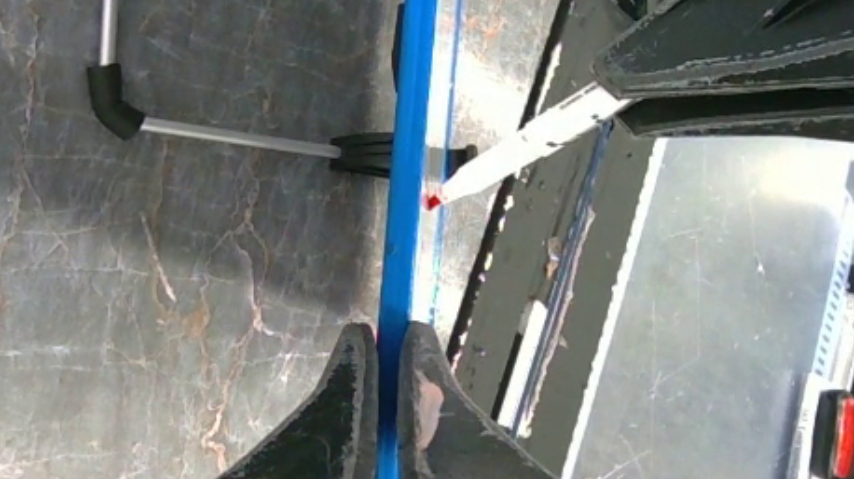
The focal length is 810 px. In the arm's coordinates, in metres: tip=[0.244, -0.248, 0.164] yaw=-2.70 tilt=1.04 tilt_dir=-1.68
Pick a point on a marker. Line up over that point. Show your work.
Marker: pixel (593, 103)
Spot straight below the gripper: (80, 279)
Error right in the picture ~ 0.075 m
Error up in the picture ~ 0.049 m
Picture right, in the arm's axes = (cos(yaw), sin(yaw)) = (cos(-2.70), sin(-2.70)) = (-0.904, -0.427)
Picture up, in the arm's axes = (-sin(yaw), cos(yaw)) = (0.427, -0.904)
Move = error right * picture right + error up * picture up = 0.075 * (-0.904, -0.427) + 0.049 * (0.427, -0.904) = (-0.047, -0.076) m
Goal = tip + move = (0.244, -0.248) + (-0.047, -0.076) = (0.197, -0.324) m
Length of the move = sqrt((-0.047)**2 + (-0.076)**2) = 0.089 m
Lined up before moving (within 0.02 m)? 0.089 >= 0.02, so no
